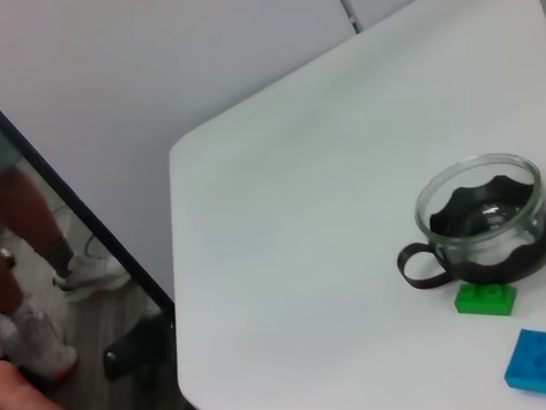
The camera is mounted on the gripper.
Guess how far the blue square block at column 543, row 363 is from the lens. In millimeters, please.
352
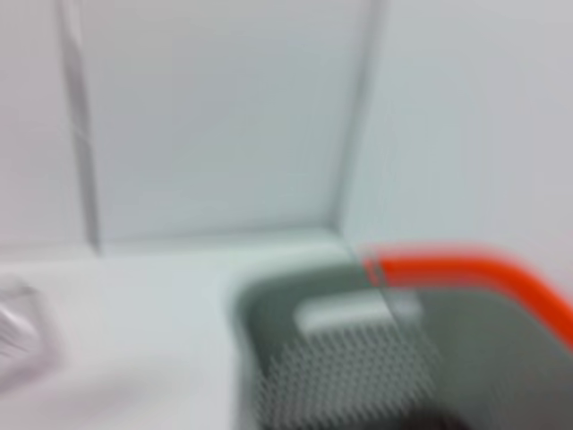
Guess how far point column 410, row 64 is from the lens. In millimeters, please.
628
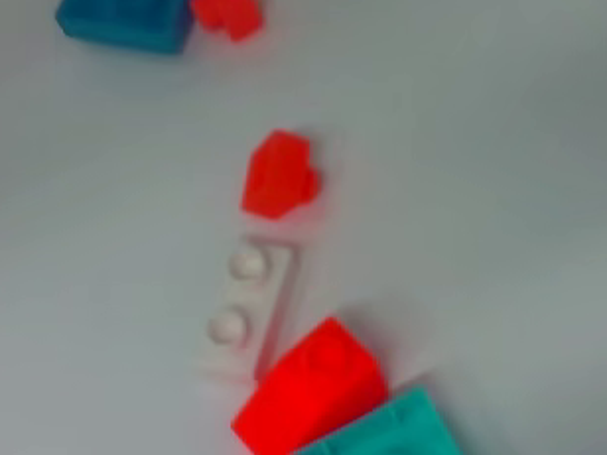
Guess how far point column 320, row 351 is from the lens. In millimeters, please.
249
